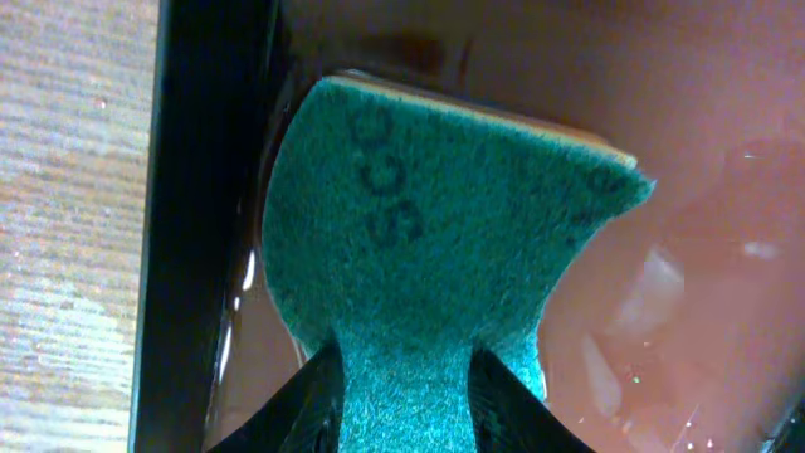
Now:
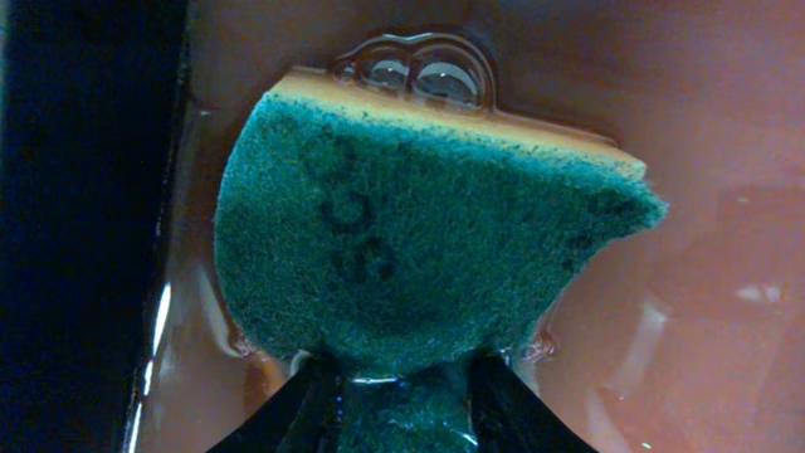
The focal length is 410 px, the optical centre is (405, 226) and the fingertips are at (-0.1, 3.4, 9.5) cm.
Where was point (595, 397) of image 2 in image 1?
[592, 341]
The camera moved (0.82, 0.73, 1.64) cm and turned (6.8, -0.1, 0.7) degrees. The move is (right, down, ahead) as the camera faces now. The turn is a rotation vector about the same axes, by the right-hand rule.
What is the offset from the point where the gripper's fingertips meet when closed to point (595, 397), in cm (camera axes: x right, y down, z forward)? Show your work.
Match in image 1: (592, 341)
Lens distortion: small
With the camera's turn undone = (592, 341) rotated by (-6.8, 0.1, -0.7) degrees = (602, 393)
Disparity in x = 602 − 595 = 7 px, too small to triangulate
Estimated depth ≈ 10.4 cm
Right of the camera = (x − centre x) × depth / focal length = (595 − 405) × 10.4 / 410 = 4.8 cm
Down from the camera = (y − centre y) × depth / focal length = (397 − 226) × 10.4 / 410 = 4.3 cm
Offset = (right, down, depth) − fingertips = (4.8, 4.3, 10.4) − (-0.1, 3.4, 9.5) = (4.9, 0.9, 0.9) cm
Between the fingers? maybe
